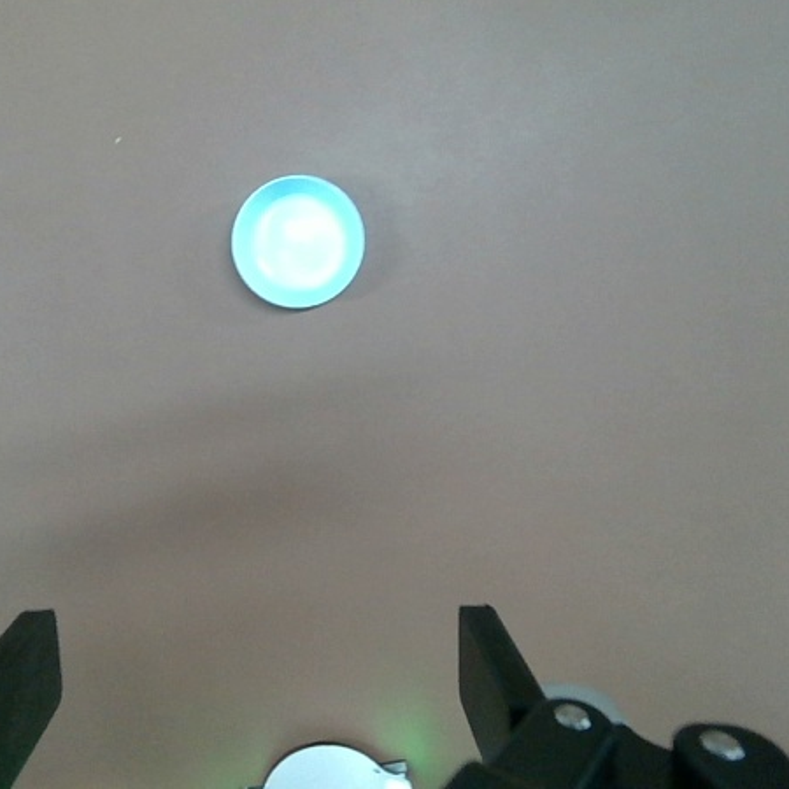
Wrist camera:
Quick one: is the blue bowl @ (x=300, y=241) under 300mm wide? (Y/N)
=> Y
